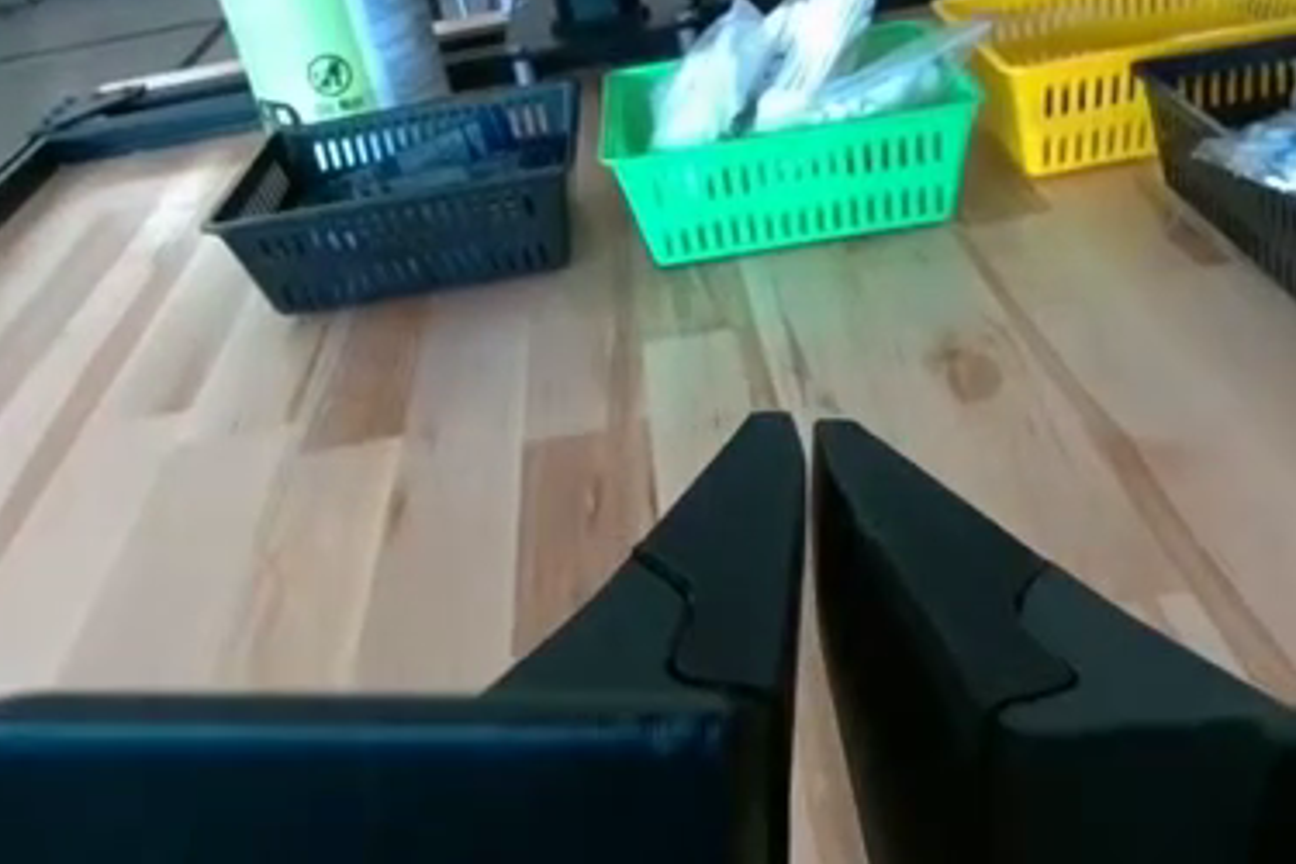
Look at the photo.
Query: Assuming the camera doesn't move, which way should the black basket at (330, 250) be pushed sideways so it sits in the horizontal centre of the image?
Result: right
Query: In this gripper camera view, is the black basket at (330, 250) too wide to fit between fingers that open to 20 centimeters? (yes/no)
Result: No
